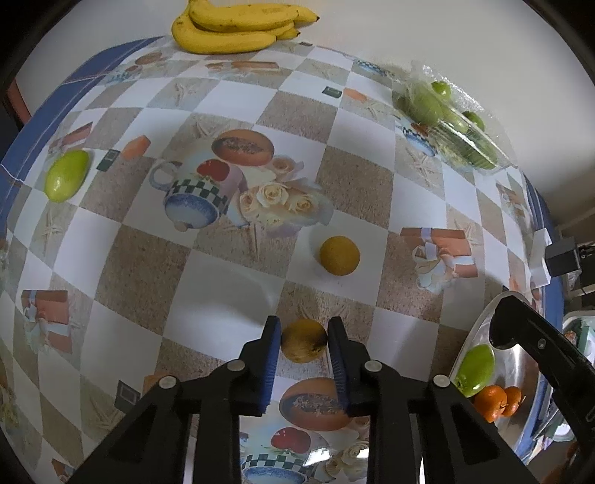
How distant is the green fruit at [476, 368] from the small brown-yellow fruit at [339, 254]?
A) 0.398 m B) 0.145 m C) 0.088 m D) 0.241 m
B
